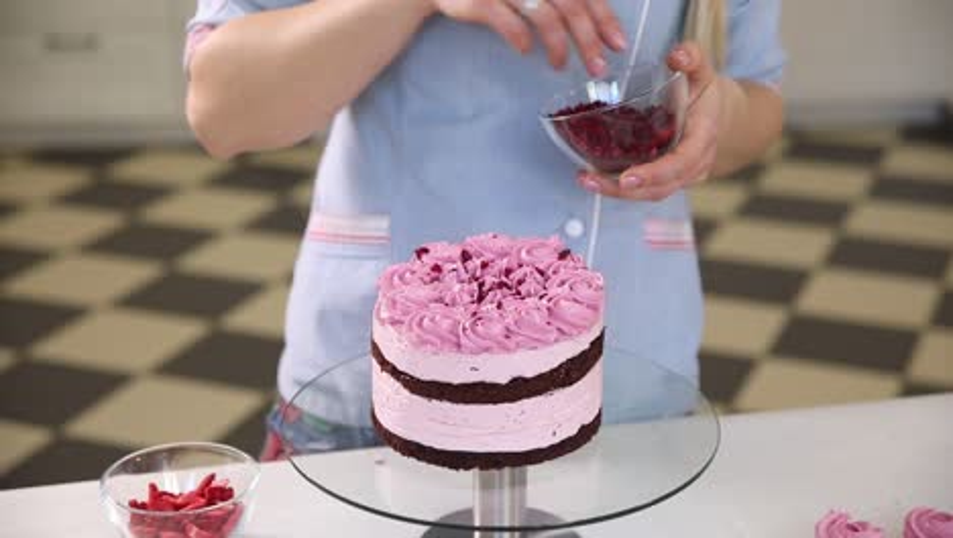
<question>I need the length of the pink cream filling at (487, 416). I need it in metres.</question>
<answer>~0.15 m</answer>
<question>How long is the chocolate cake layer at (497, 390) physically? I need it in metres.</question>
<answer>~0.15 m</answer>
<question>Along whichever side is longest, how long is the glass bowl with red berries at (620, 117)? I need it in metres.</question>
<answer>~0.11 m</answer>
